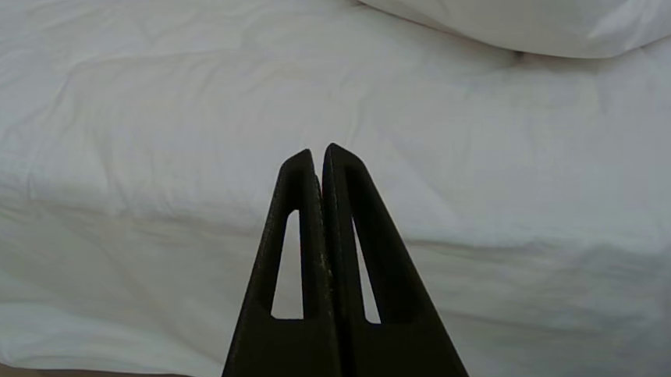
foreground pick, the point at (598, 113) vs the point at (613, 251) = the point at (613, 251)
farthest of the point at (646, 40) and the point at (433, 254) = the point at (646, 40)
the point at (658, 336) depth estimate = 41.8 cm
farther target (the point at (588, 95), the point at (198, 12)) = the point at (198, 12)
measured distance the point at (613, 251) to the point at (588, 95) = 14.7 cm
